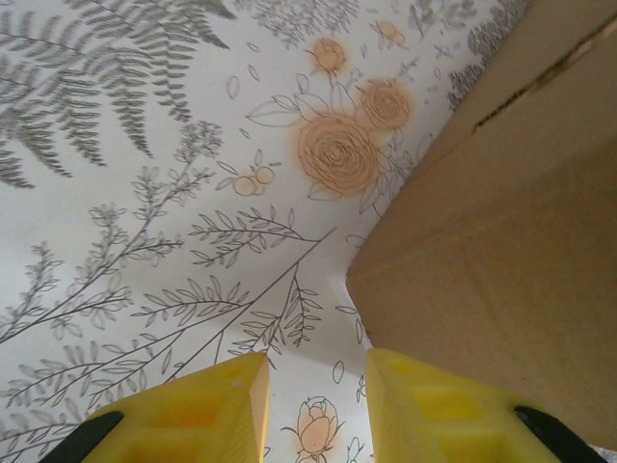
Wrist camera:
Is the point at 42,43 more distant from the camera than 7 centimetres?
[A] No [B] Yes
B

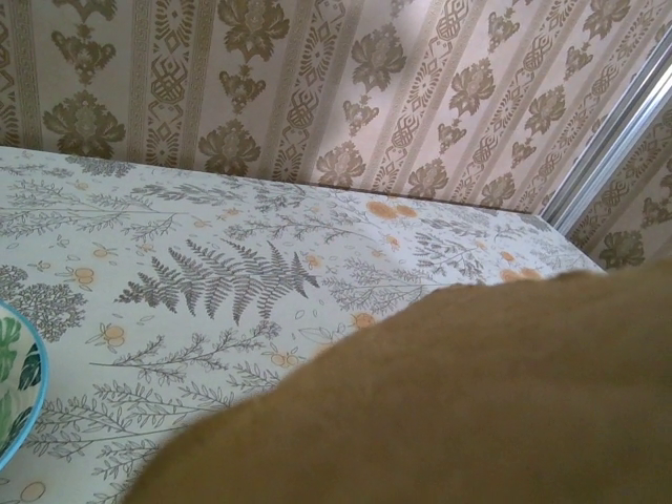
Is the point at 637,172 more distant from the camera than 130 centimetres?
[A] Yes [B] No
B

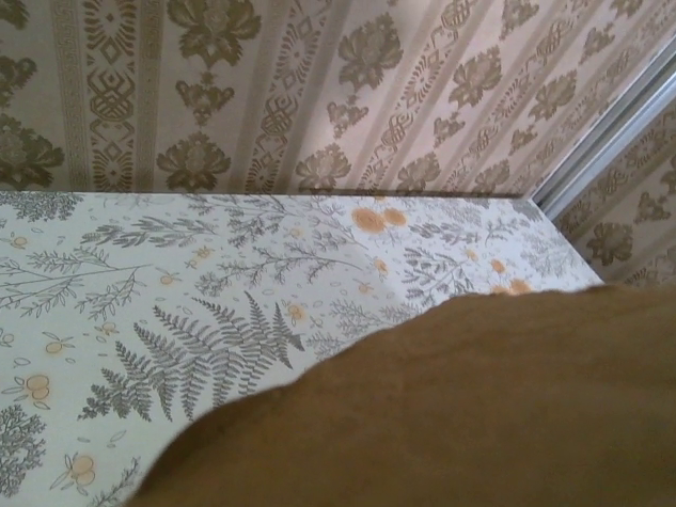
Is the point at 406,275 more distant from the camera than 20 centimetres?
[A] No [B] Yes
B

